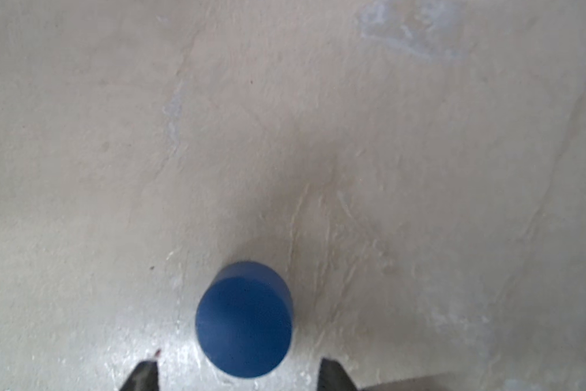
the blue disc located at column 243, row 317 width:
3.0 centimeters
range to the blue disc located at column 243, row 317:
11.8 centimeters
